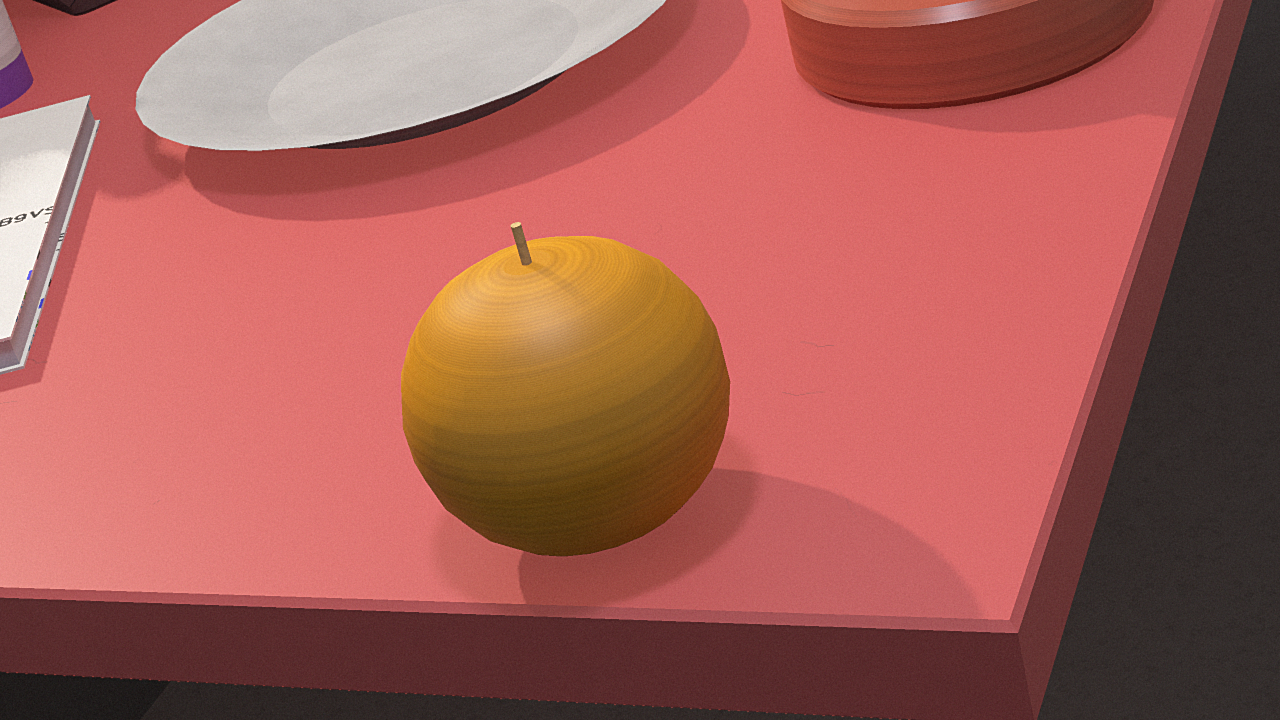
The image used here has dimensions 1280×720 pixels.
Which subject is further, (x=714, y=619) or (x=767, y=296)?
(x=767, y=296)

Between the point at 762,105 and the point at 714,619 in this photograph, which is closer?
the point at 714,619

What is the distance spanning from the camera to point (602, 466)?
0.491 metres

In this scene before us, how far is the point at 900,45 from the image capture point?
0.697 meters

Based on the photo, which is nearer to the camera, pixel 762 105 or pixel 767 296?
pixel 767 296

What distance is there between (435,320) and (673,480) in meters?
0.067

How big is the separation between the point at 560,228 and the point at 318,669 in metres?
0.195

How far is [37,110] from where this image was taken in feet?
2.894

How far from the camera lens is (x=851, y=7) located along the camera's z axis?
2.319ft

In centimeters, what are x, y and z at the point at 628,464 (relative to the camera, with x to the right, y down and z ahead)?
(-0.3, 2.4, 49.4)

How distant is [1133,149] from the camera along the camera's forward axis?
650mm

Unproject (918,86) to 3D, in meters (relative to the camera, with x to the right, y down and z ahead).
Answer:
(0.090, -0.088, 0.702)

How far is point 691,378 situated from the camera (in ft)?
1.643

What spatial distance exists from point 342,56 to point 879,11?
0.266m

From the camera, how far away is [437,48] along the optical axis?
85.8 centimetres

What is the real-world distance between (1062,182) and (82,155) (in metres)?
0.403

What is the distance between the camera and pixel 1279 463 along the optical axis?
1531 millimetres

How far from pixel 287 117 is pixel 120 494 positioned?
0.254 meters

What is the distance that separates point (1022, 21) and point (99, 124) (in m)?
0.395

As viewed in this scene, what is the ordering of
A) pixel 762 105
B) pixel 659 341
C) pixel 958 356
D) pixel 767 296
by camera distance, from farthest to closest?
1. pixel 762 105
2. pixel 767 296
3. pixel 958 356
4. pixel 659 341

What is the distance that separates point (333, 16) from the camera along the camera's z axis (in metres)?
0.906

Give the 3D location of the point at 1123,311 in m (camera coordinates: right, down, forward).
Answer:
(0.128, -0.013, 0.576)

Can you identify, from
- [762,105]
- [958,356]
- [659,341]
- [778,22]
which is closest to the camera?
[659,341]
